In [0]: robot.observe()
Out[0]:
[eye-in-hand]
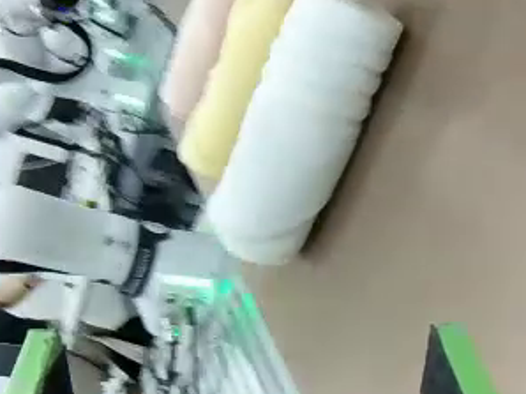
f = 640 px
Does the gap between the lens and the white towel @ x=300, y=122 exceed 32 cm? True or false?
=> true
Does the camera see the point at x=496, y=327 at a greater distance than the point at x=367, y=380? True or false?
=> false
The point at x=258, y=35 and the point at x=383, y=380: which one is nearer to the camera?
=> point at x=383, y=380
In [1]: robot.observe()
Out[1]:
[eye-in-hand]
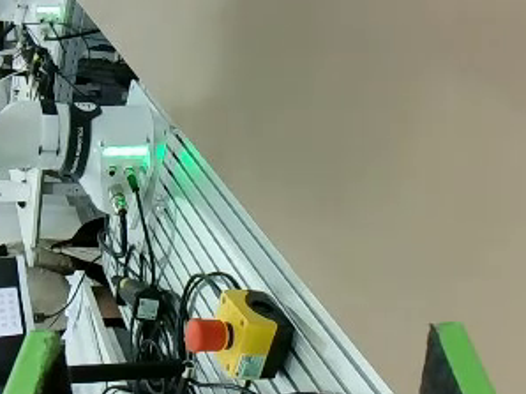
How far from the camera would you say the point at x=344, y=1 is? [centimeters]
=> 37.7
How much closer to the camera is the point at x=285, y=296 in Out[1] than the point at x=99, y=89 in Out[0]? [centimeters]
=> 134.5
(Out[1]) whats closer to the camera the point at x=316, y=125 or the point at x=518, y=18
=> point at x=518, y=18
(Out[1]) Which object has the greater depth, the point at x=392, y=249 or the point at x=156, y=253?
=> point at x=156, y=253
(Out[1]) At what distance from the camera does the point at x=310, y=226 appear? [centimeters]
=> 40.1
